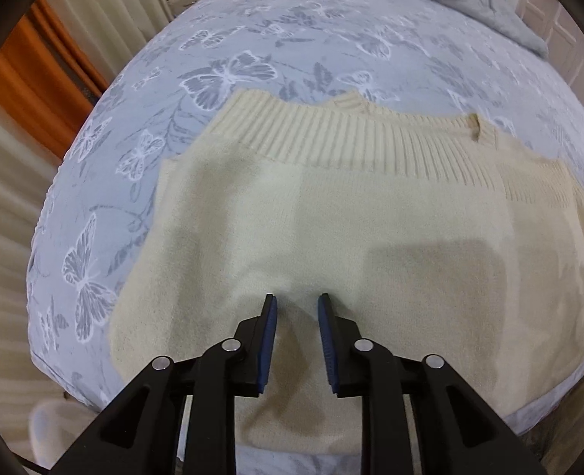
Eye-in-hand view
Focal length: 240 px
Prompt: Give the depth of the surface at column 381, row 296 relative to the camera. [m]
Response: 0.118 m

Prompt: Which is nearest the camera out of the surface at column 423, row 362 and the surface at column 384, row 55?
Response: The surface at column 423, row 362

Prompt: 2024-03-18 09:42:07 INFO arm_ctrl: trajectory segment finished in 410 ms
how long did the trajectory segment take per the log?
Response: The trajectory segment took 410 ms.

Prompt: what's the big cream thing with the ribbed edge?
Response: It looks like a folded knitted garment, such as a sweater.

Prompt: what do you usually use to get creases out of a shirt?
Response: an iron

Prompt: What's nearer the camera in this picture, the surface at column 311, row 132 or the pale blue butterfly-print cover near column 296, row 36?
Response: The surface at column 311, row 132

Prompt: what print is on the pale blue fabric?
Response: It has butterflies outlined in white.

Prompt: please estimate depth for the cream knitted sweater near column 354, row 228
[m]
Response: 0.134 m

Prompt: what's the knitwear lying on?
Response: a padded, fabric-covered surface

